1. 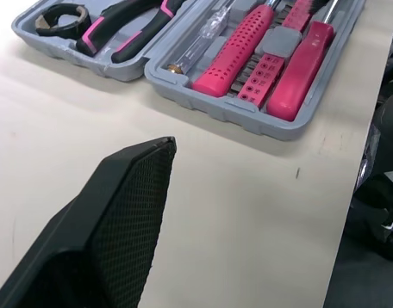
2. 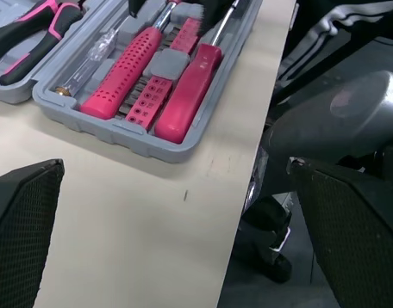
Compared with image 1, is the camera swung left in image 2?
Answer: no
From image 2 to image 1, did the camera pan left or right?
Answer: left
